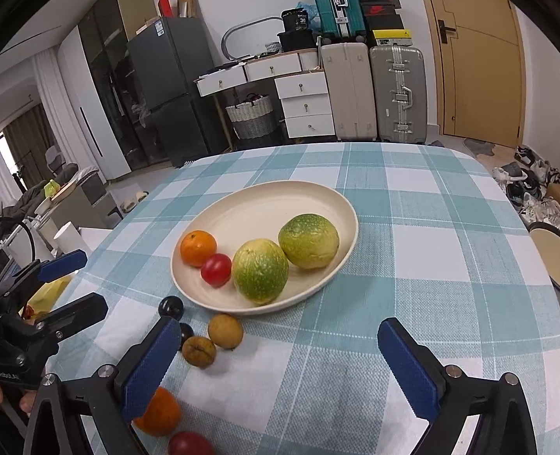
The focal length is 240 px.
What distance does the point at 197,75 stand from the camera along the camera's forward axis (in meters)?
1.718

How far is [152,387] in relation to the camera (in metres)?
0.067

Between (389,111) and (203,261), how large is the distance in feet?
5.661

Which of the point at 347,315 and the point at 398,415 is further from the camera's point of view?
the point at 347,315

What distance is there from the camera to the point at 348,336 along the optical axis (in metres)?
0.172

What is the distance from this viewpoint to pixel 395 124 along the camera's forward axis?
149.1 centimetres

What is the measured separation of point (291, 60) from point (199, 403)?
196.6cm

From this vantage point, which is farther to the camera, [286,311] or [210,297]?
[210,297]

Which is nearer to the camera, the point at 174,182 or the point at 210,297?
the point at 210,297

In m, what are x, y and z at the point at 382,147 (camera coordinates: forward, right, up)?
(0.454, 0.215, 0.174)

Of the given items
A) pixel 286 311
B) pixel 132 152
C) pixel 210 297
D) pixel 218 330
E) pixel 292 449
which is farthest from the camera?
pixel 132 152

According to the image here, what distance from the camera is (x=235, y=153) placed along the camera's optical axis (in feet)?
1.966

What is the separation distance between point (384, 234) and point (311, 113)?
5.725ft

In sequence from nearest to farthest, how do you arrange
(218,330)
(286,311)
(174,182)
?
(218,330)
(286,311)
(174,182)

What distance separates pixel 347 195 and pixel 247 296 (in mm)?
212

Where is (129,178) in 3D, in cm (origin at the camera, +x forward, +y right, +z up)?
(287.8, -212.5, 75.1)

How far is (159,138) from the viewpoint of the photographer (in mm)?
2290

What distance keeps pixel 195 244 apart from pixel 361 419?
0.233 meters

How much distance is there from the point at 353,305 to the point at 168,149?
2.525 meters

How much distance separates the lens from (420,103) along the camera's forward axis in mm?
1308

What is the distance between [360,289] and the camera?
0.205 meters

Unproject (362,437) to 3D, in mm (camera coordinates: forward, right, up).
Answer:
(106, 56, -137)

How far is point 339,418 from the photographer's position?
0.121 meters
